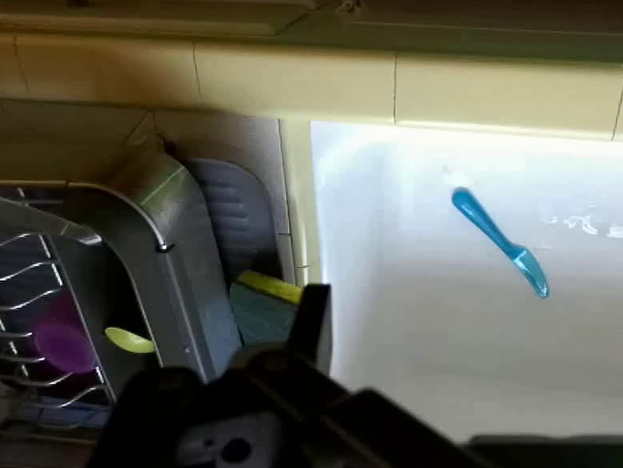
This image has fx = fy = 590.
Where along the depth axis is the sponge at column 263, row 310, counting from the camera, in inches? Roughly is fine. about 19 in
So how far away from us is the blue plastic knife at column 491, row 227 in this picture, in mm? about 648 mm
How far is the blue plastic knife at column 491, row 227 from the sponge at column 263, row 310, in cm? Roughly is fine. about 30 cm
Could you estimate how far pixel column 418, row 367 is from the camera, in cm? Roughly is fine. about 79 cm
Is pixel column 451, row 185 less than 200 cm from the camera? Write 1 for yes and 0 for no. 1
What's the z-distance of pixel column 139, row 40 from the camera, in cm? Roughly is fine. about 47 cm
